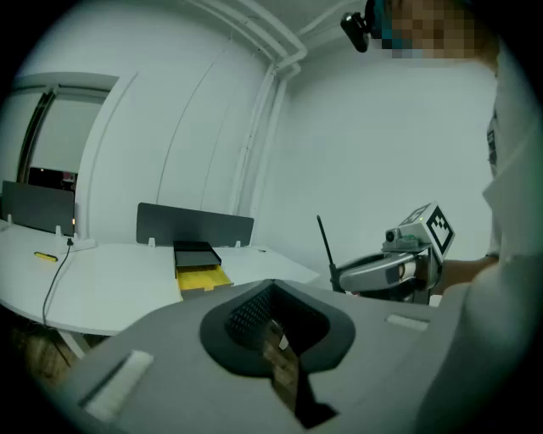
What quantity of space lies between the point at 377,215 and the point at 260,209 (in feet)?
2.980

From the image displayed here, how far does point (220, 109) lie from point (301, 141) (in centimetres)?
76.0

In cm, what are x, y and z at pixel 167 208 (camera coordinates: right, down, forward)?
(-59.9, -4.4, 61.9)

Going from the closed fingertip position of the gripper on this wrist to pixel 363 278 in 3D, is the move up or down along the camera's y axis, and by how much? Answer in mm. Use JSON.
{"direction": "down", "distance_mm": 20}

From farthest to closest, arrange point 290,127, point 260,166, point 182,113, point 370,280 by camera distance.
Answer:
point 290,127, point 260,166, point 182,113, point 370,280

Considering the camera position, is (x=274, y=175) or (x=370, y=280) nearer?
(x=370, y=280)

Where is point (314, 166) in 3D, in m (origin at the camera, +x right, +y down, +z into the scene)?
(0.349, -0.411, 0.982)

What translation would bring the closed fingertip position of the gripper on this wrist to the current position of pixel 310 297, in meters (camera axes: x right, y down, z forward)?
(0.015, -0.006, -0.043)

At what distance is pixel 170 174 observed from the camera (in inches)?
27.11

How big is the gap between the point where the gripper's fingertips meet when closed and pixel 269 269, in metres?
0.705

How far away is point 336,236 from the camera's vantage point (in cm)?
81.5

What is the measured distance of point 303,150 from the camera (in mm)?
1066

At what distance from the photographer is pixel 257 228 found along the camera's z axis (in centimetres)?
116.9

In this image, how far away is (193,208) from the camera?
2.730 ft

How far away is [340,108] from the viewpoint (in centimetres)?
86.3

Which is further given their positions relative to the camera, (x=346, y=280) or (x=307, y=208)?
(x=307, y=208)

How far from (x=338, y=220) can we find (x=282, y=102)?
143.0cm

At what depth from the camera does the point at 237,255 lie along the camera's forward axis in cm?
84.2

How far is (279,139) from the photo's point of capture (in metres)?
1.215

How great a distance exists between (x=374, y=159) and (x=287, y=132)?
0.914m

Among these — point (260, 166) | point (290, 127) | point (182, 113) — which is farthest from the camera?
point (290, 127)

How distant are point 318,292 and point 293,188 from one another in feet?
3.495

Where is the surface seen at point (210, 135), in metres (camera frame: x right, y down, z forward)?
(-0.455, -0.611, 0.811)

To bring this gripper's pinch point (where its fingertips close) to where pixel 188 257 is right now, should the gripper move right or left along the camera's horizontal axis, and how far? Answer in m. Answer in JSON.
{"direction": "left", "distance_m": 0.391}

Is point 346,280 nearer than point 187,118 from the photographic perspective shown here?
Yes

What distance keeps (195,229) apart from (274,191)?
0.768m

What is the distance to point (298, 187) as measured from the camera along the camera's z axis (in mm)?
1060
